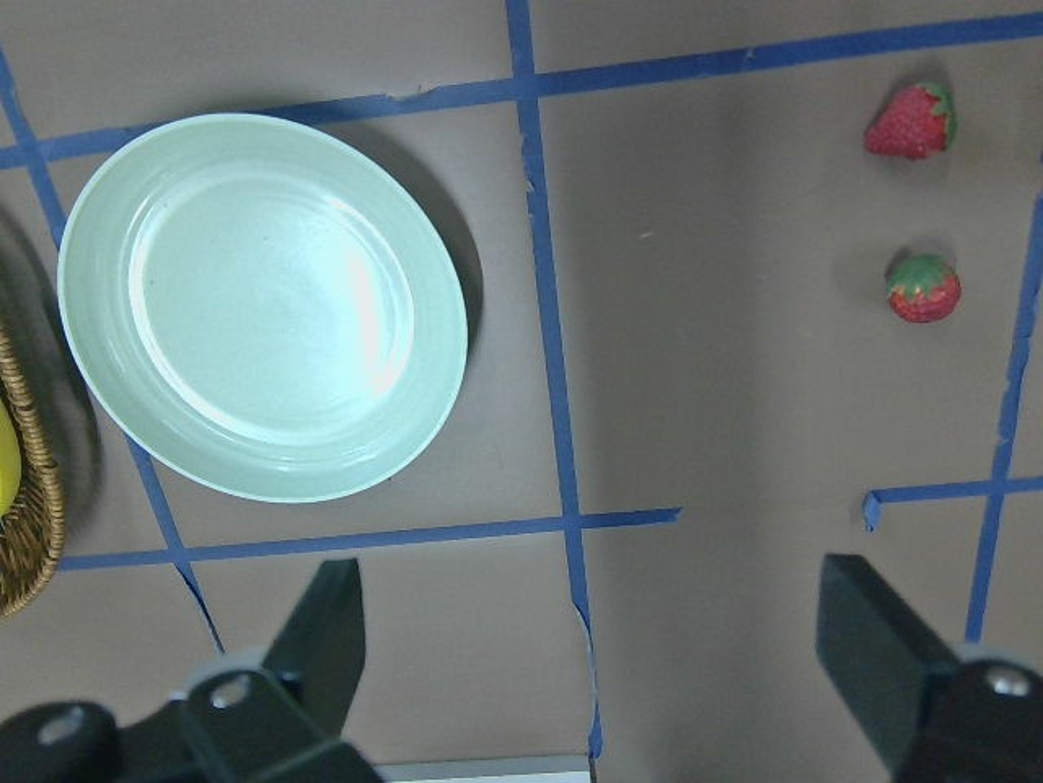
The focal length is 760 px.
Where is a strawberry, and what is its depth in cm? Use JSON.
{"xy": [915, 129], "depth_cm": 31.9}
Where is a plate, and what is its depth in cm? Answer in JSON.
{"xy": [263, 302], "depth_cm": 38.0}
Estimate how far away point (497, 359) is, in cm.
39.7
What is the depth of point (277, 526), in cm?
44.5
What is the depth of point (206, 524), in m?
0.45
